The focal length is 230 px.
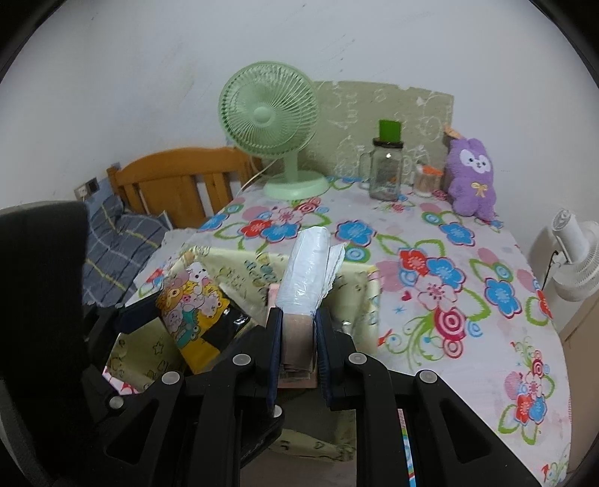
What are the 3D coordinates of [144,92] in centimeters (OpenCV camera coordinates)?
(-63.1, -67.6, 60.7)

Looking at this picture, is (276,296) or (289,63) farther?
(289,63)

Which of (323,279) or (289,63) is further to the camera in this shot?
(289,63)

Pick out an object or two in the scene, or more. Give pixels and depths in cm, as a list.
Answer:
- white plastic roll [309, 269]: 12.8 cm
- floral tablecloth [468, 311]: 24.5 cm

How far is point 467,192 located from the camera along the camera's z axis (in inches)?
16.30

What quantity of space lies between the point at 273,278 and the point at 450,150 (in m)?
0.598

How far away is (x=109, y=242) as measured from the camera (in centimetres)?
76.7

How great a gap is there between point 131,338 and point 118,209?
1165mm

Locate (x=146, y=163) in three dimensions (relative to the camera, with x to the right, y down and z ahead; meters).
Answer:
(-0.663, -0.408, 0.795)

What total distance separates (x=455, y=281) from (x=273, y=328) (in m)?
0.315

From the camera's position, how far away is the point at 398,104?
464 mm

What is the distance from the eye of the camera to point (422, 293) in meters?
0.285

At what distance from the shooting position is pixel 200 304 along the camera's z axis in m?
0.144

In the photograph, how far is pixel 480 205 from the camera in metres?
0.405

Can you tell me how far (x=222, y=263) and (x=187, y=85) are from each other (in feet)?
2.465

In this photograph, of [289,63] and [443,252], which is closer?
[443,252]

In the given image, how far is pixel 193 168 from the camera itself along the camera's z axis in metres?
0.743

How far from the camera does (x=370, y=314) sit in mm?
155
